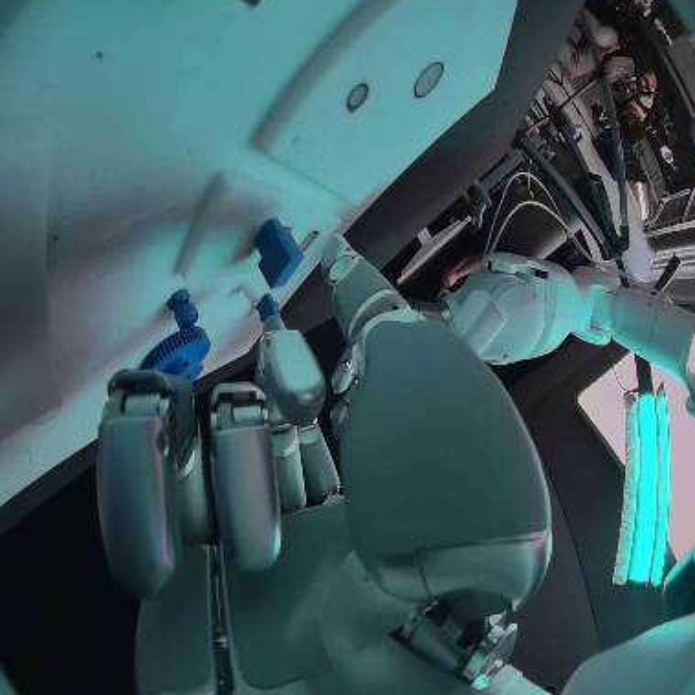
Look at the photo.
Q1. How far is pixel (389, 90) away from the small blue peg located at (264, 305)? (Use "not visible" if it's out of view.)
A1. Approximately 171mm.

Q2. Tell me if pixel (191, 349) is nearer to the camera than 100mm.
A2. No.

